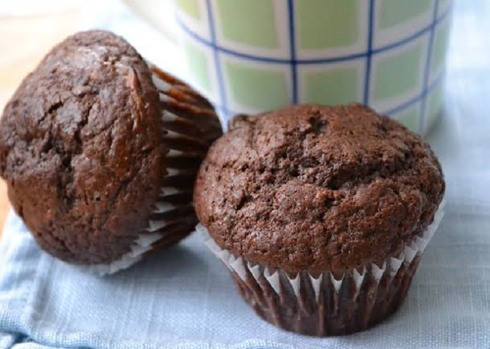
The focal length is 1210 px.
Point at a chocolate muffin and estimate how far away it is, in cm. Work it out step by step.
Pixel: (319, 214)
Endpoints: (196, 186), (429, 237)
Apparent span = sqrt((429 - 196)^2 + (237 - 186)^2) = 239 px
Physical span ≈ 7.3 cm
Depth = focal length * physical span / apparent span = 1210 * 7.3 / 239 = 37.0 cm
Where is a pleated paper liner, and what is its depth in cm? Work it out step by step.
Pixel: (327, 289)
Endpoints: (241, 293), (410, 283)
Apparent span = sqrt((410 - 241)^2 + (293 - 283)^2) = 169 px
Physical span ≈ 5.2 cm
Depth = focal length * physical span / apparent span = 1210 * 5.2 / 169 = 37.2 cm
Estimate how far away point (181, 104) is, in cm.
40.0
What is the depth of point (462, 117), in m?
0.47
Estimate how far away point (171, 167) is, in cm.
38.8
